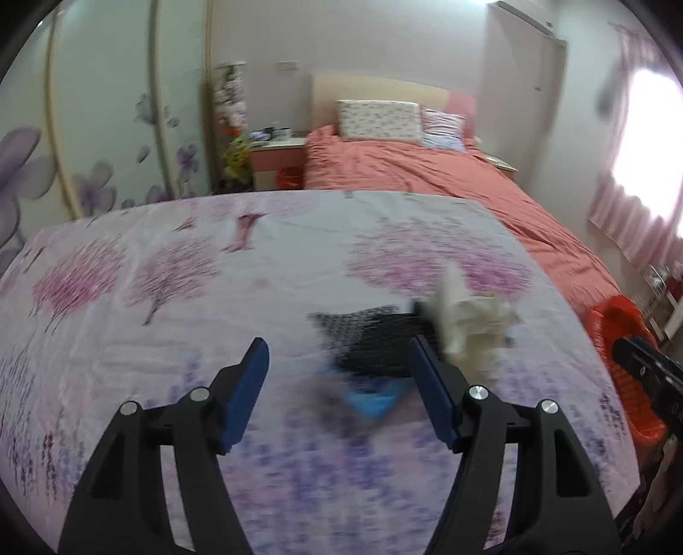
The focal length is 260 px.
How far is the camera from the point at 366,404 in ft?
0.508

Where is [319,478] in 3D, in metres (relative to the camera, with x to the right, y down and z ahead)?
(-0.013, 0.126, 0.131)

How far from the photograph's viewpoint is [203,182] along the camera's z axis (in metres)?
1.837

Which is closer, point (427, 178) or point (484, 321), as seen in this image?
point (484, 321)

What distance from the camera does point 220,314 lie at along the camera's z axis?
0.226 m

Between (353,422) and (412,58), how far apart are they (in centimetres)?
252.1

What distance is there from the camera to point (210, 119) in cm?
169.7

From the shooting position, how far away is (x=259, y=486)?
12.2cm

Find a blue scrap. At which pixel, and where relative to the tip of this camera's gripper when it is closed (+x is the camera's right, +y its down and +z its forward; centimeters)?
(372, 401), offset (2.1, 4.5, 2.6)

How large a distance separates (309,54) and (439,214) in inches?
82.15

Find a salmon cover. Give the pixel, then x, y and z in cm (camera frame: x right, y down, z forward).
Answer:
(427, 171), at (52.0, -63.9, 140.9)

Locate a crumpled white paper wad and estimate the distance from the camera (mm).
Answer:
(470,325), 166 mm

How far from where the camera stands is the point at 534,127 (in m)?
1.985

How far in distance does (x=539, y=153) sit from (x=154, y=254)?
3553 mm

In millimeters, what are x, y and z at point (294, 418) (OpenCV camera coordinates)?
(-31, 97, 162)

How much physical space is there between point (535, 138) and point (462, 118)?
47.02 inches

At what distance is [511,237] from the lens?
0.371 m

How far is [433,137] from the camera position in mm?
1847

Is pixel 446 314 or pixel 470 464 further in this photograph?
pixel 446 314

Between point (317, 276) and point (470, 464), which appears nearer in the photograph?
point (470, 464)
